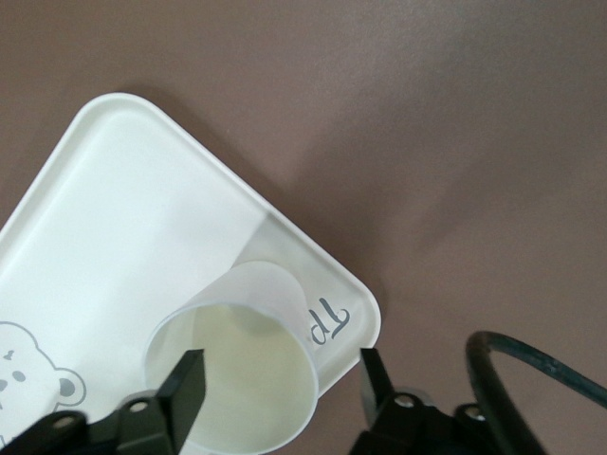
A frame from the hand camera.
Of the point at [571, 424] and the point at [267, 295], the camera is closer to the point at [267, 295].
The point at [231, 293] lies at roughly 156 mm from the camera.
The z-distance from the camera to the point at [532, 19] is 192 mm.
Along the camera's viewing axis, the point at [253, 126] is 214 mm out.
